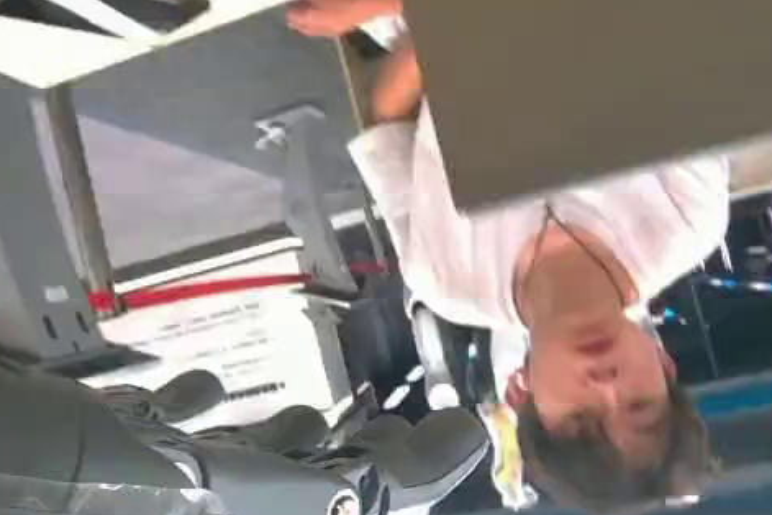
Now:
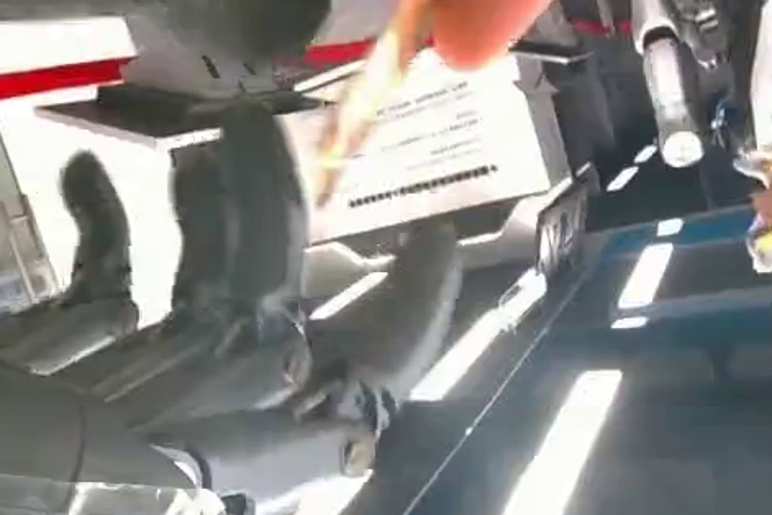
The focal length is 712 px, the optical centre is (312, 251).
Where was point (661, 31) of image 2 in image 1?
[424, 304]
